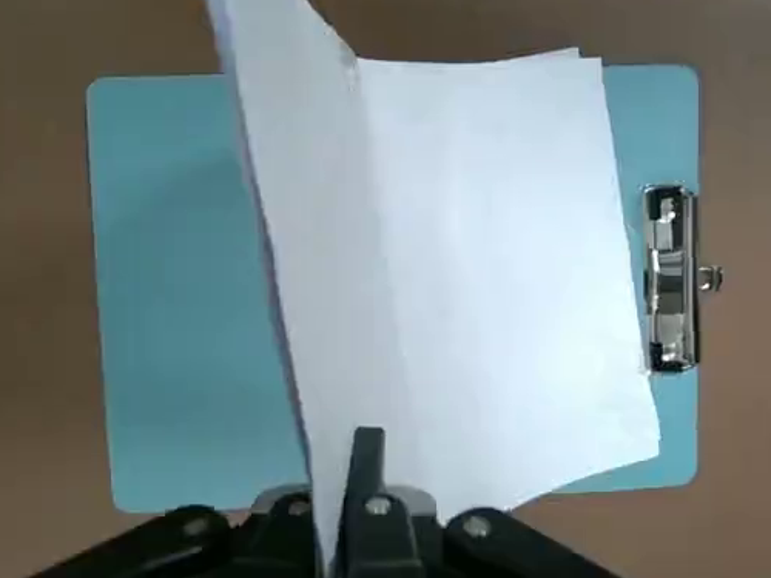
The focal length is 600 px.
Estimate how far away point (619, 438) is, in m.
0.31
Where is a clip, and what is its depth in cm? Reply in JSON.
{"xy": [671, 281], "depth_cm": 30.8}
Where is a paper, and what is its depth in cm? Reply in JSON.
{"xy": [480, 304], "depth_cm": 29.4}
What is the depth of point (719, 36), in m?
0.30
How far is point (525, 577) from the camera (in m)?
0.09
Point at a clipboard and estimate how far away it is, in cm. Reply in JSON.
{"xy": [171, 272], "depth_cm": 29.7}
